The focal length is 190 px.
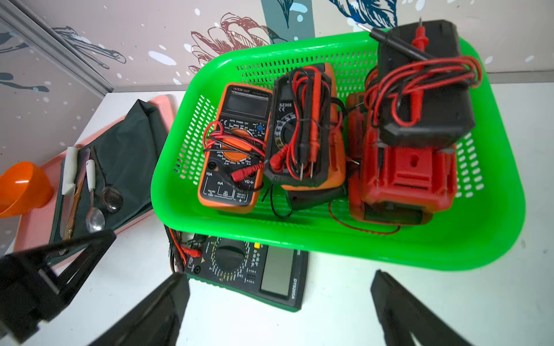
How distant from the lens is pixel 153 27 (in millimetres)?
404

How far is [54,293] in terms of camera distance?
186 mm

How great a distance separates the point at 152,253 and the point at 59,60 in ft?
1.79

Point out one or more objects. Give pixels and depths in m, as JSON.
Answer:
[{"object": "multimeter", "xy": [245, 267], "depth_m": 0.252}]

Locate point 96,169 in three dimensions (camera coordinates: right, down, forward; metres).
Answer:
(-0.398, -0.003, 0.424)

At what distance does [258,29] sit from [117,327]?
16.63 inches

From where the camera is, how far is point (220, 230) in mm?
204

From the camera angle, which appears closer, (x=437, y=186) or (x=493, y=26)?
(x=437, y=186)

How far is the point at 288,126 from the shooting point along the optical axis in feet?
0.66

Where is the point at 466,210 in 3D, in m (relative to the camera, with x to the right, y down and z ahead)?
(0.177, 0.034, 0.182)

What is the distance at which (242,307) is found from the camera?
10.19 inches

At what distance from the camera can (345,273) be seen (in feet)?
0.81

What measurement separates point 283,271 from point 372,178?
0.487 feet

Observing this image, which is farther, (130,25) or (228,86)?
(130,25)

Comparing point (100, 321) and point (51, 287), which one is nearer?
point (51, 287)

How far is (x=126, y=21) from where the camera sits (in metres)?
0.41

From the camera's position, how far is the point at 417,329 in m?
0.07

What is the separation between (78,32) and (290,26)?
1.660ft
